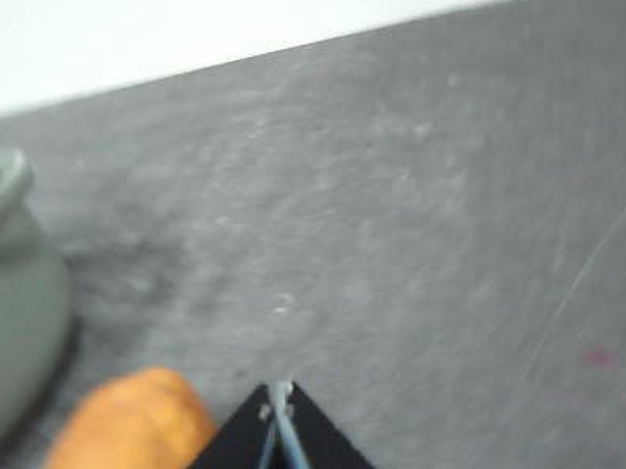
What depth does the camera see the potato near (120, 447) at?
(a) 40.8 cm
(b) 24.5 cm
(b)
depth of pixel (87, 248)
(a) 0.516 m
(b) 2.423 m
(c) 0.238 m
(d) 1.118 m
(a)
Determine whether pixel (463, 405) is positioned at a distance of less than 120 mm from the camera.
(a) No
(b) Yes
(a)
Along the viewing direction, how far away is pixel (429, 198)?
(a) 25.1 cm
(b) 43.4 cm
(b)
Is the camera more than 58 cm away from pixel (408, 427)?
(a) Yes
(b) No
(b)
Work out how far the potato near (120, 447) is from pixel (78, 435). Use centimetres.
2.4 cm
